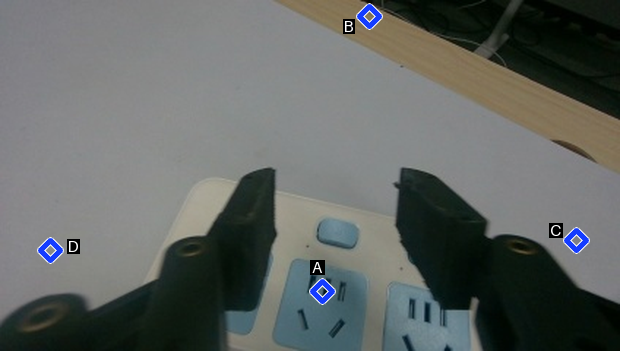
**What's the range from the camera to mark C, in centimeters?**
18.7cm

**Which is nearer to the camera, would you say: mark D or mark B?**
mark D

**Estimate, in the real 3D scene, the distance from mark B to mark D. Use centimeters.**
34.5cm

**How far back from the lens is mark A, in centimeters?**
13.2cm

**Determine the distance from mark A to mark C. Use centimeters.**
16.3cm

